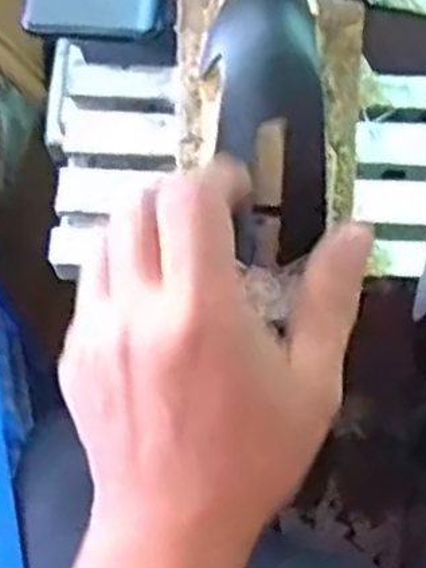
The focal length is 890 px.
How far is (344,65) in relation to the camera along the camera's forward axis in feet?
1.452

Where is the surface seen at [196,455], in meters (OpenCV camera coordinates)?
(-0.006, 0.062, 0.317)

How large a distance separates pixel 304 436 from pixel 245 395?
0.109 ft

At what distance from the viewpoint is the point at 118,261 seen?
0.338m

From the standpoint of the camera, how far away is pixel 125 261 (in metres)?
0.334

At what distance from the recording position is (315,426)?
0.335 m

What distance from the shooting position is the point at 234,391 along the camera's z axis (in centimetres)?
31.6

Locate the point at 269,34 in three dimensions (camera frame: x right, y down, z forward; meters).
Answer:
(0.025, -0.105, 0.403)

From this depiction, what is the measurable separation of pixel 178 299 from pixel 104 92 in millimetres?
232

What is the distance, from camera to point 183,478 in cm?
31.8

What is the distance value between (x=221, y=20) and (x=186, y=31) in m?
0.041

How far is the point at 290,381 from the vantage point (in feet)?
1.070

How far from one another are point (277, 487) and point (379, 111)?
24.1 cm

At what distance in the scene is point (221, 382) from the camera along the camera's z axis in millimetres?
314

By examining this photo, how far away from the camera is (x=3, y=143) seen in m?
0.926

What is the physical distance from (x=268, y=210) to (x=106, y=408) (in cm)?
12.4

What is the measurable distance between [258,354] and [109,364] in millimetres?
54

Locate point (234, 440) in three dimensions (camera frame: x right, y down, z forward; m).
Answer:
(0.008, 0.057, 0.320)
